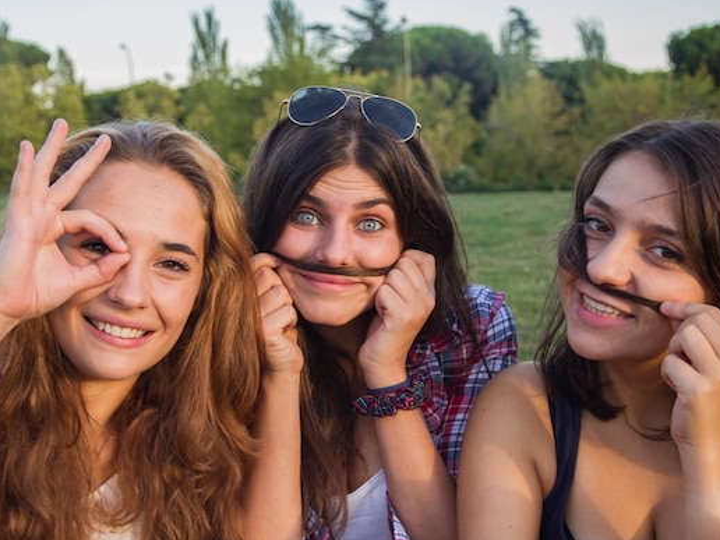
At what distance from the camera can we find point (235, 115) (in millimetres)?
37921

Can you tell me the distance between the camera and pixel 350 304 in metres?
2.84

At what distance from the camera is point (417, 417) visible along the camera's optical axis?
276 cm

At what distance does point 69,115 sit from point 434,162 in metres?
45.7

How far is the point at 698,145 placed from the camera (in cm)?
244

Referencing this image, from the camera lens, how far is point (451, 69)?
6928cm

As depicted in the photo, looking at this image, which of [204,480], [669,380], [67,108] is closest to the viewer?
[669,380]

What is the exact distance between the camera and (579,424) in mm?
2617

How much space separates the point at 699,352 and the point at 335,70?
140 ft

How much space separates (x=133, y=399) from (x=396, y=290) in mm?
1023

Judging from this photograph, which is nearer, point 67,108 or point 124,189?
point 124,189

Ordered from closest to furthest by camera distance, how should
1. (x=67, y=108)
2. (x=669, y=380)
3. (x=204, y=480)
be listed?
(x=669, y=380), (x=204, y=480), (x=67, y=108)

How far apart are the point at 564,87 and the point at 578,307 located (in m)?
55.3

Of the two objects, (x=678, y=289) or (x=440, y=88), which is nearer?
(x=678, y=289)

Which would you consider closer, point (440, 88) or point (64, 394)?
point (64, 394)

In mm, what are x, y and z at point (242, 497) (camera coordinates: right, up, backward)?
(-427, -823, -2823)

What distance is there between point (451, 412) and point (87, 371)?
1.43 metres

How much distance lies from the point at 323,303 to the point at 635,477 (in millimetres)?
1196

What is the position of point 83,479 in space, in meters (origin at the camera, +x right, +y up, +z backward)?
(-0.91, -0.68, -2.54)

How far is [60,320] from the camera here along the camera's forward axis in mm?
2449

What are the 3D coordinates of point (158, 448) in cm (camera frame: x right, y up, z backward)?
(-70, -62, -270)

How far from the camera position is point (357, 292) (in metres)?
2.85

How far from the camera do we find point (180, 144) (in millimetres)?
2735
